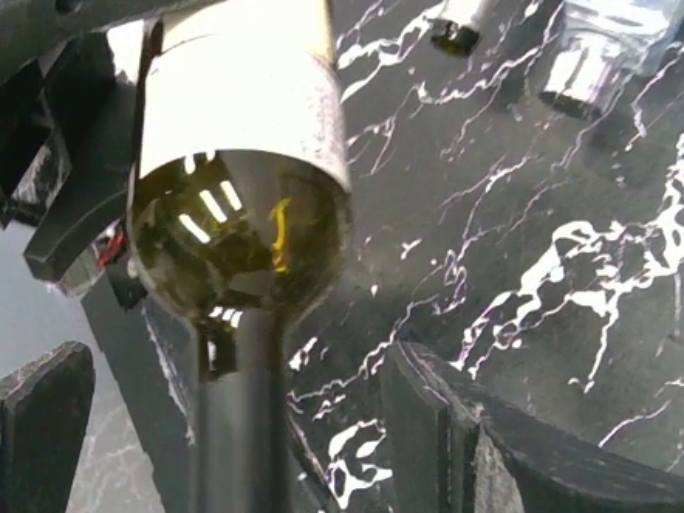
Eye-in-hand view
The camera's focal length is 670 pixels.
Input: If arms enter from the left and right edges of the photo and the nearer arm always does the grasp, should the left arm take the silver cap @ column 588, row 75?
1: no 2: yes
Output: 1
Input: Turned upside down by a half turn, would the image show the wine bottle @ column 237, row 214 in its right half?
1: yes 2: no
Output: 1
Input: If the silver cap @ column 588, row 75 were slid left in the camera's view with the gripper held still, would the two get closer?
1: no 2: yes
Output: 2
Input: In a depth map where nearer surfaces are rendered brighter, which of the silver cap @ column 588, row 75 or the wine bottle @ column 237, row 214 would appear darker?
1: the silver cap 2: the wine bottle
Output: 1
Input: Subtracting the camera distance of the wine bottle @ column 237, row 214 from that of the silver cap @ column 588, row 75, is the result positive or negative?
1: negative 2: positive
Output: 2
